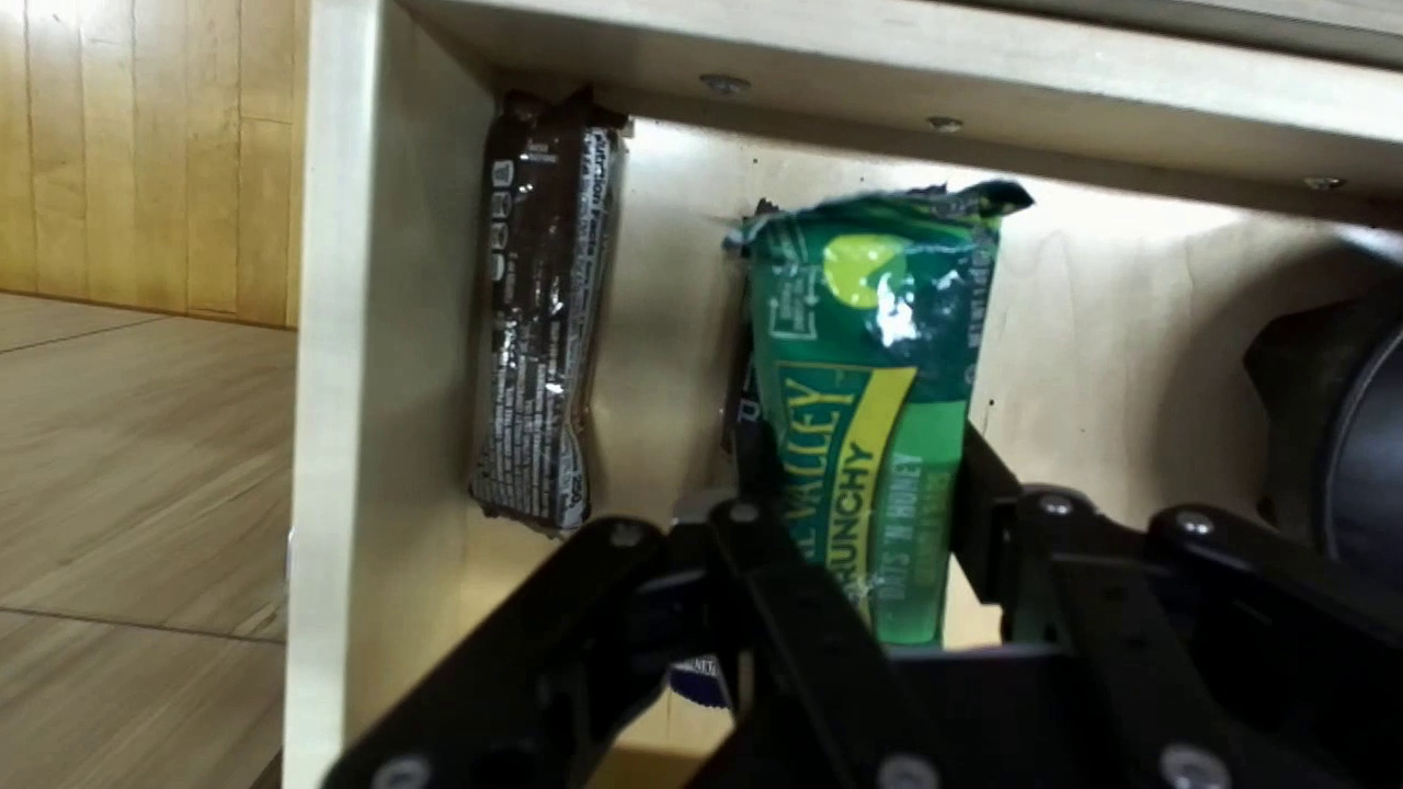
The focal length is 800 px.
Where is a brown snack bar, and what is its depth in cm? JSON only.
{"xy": [537, 319], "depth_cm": 22.7}
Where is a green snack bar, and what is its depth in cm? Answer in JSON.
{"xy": [866, 330], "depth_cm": 13.7}
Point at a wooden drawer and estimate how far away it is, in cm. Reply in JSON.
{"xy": [330, 438], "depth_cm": 17.0}
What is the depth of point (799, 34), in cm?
14.7
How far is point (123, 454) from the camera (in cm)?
48.1
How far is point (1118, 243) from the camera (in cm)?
24.5
